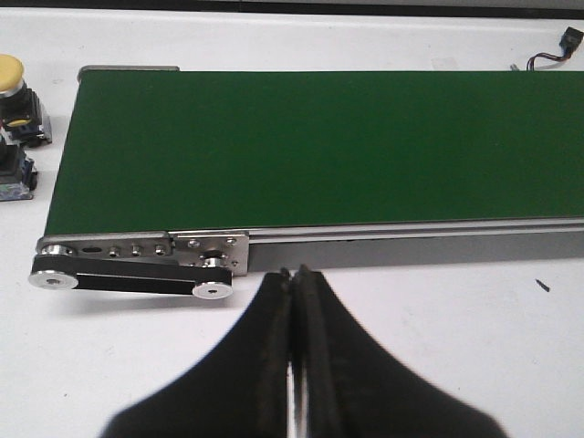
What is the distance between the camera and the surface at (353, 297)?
35.2 cm

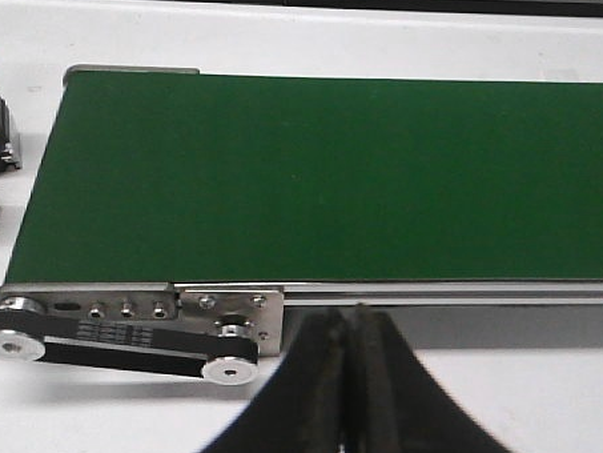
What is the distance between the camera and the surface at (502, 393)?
35.9 cm

